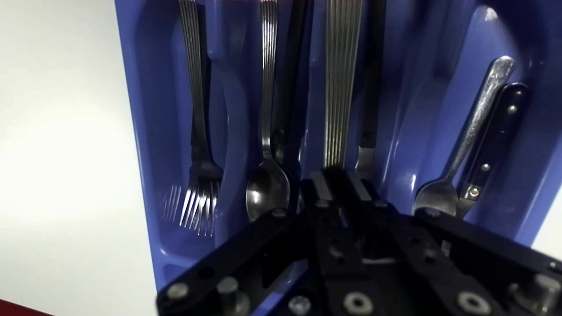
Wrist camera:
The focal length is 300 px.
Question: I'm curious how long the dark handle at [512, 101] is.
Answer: 3.3 inches, roughly.

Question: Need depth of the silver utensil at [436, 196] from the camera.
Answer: About 9.2 inches from the camera.

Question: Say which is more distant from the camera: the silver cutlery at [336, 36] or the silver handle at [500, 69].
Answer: It's the silver handle.

